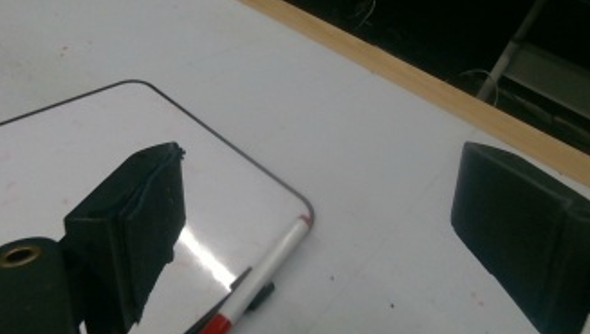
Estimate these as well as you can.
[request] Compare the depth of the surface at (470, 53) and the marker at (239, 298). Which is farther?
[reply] surface at (470, 53)
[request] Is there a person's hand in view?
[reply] No, there is no person's hand in view.
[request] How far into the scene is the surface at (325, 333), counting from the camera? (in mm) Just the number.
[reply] 208
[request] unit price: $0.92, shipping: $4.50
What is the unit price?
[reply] $0.92
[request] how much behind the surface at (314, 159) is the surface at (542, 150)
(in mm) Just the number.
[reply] 92
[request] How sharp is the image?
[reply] The image is somewhat soft and grainy, with a bright glare near the bottom.
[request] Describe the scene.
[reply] Two dark gripper fingers reach over a pale table with a wooden edge. Between them, a white and red marker lies across the corner of a whiteboard with a dark rim. The area beyond the table is dark.
